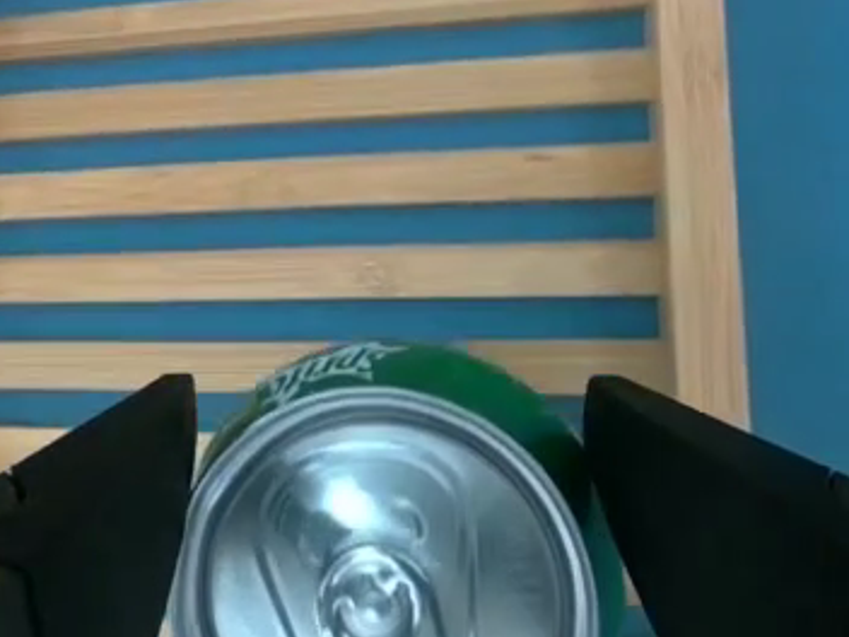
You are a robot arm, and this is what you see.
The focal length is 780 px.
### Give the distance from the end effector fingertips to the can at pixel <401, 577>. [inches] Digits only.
1

